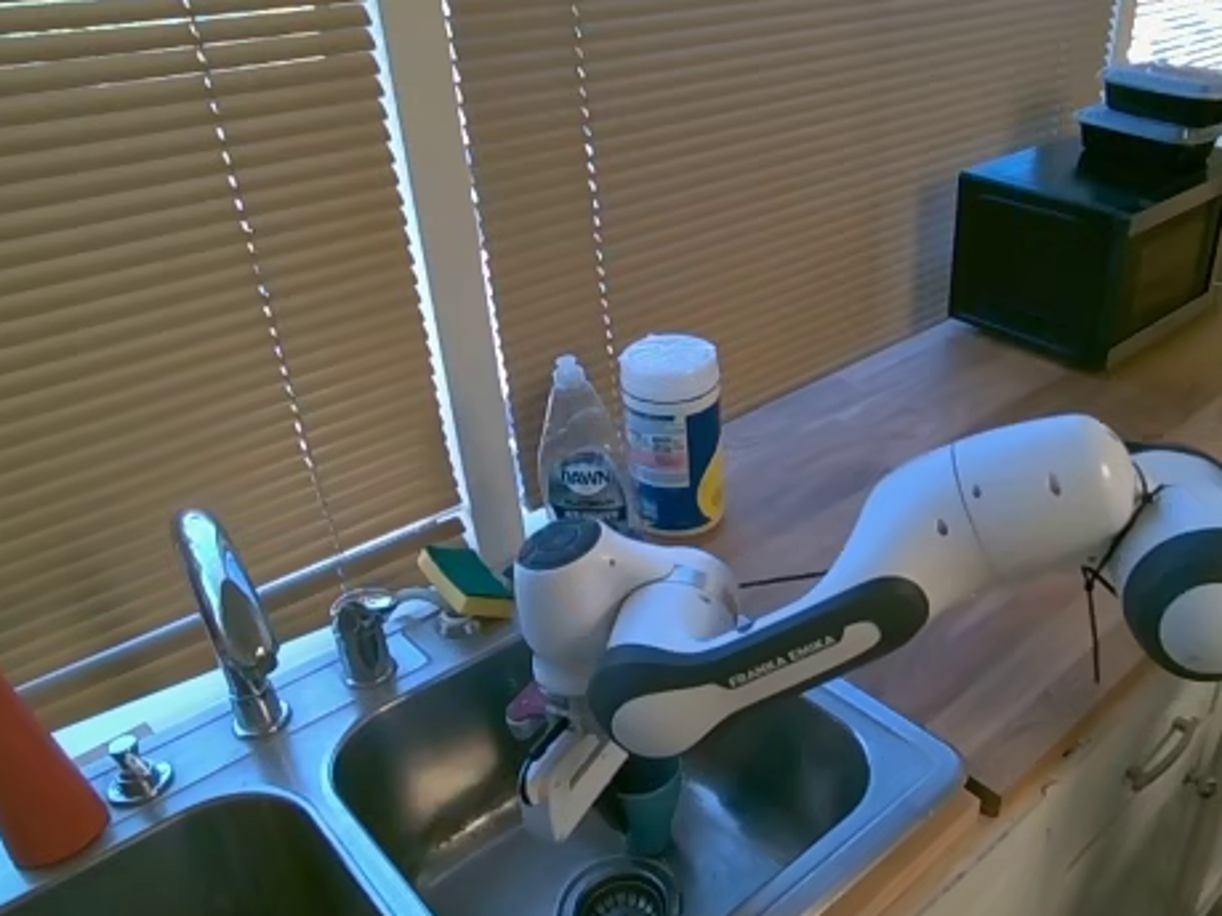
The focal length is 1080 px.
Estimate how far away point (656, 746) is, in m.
0.779
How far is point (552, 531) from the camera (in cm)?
85.5
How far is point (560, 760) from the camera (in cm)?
88.6
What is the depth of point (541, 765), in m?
0.882
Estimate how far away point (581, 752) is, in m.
0.910
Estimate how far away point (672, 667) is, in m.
0.759
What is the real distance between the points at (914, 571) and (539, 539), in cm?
30.1
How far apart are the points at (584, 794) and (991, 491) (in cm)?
45.3
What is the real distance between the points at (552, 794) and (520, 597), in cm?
17.0
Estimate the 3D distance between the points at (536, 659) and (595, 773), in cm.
12.6
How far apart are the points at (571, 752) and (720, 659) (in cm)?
21.8
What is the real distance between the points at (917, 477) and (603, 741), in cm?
38.5
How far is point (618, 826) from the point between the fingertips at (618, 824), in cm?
1.6
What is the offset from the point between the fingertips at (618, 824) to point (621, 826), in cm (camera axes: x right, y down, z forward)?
0.5, -0.3, -1.6
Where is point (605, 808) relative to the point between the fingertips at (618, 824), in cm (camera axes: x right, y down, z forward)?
-0.8, -2.6, -3.3
